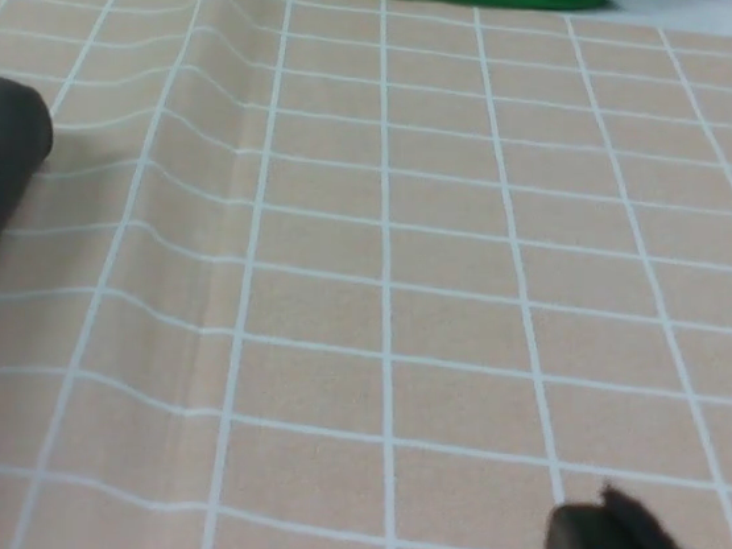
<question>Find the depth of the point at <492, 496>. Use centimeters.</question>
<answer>approximately 34.0cm</answer>
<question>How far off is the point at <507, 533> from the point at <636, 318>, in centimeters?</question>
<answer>approximately 12.4cm</answer>
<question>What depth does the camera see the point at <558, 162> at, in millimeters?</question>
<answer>approximately 511mm</answer>
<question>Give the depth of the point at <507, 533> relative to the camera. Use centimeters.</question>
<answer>approximately 33.0cm</answer>
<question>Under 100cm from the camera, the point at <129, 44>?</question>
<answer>yes</answer>
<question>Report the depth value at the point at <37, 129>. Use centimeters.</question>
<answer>approximately 41.9cm</answer>
